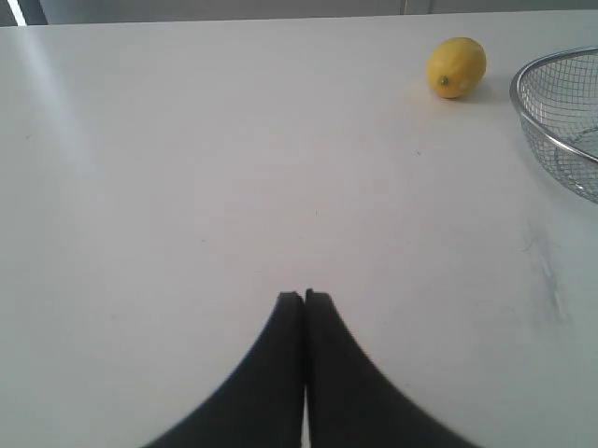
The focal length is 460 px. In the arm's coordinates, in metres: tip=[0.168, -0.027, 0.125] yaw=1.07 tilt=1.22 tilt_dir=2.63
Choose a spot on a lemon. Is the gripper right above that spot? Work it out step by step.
Lemon: pixel (457, 68)
Spot straight below the gripper: below the image
Error right in the image ≈ 0.157 m
Error up in the image ≈ 0.364 m
Image right, in the arm's axes = (cos(yaw), sin(yaw)) = (cos(1.07), sin(1.07)) = (0.480, 0.877)
Image up, in the arm's axes = (-sin(yaw), cos(yaw)) = (-0.877, 0.480)
Move = error right × image right + error up × image up = 0.157 × (0.480, 0.877) + 0.364 × (-0.877, 0.480) = (-0.244, 0.312) m
Target = tip + move = (0.168, -0.027) + (-0.244, 0.312) = (-0.076, 0.285) m
Length of the move = √((-0.244)² + 0.312²) = 0.396 m
Lined up (within 0.02 m)? 0.396 ≥ 0.02, so no
